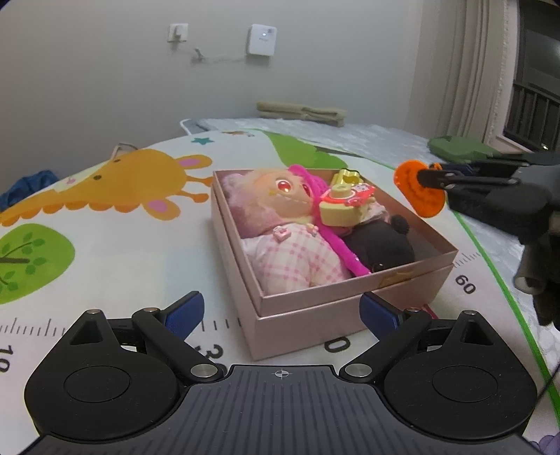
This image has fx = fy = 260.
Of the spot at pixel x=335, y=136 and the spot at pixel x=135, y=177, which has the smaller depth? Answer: The spot at pixel x=135, y=177.
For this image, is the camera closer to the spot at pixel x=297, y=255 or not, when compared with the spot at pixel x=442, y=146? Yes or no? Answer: Yes.
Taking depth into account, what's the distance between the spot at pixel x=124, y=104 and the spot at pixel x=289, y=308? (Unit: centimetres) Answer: 117.9 cm.
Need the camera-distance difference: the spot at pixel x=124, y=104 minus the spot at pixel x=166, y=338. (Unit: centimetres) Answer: 82.3 cm.
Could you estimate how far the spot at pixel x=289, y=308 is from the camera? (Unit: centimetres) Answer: 15.2 cm.
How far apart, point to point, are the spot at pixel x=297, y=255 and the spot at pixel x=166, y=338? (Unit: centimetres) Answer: 13.3 cm.
